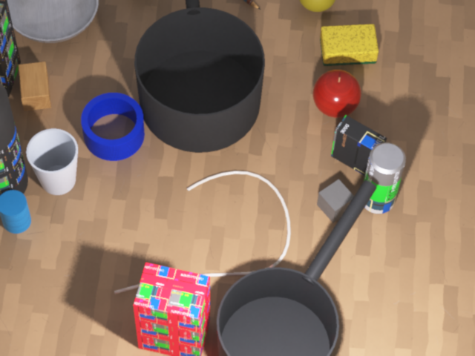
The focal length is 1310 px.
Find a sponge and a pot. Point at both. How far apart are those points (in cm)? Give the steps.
Sponge: at (349, 44), depth ≈ 212.1 cm
Pot: at (200, 78), depth ≈ 211.9 cm
Gap in the image plane ≈ 24.8 cm
Depth gap = 212.1 − 211.9 = 0.2 cm
Distance = √(gap in the image plane² + depth gap²) = √(24.8² + 0.2²) = 24.8 cm
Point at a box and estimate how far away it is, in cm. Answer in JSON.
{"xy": [172, 311], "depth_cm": 175.3}
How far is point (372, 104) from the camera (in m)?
2.106
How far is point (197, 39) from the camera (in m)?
2.118
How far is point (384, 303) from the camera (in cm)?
193.7
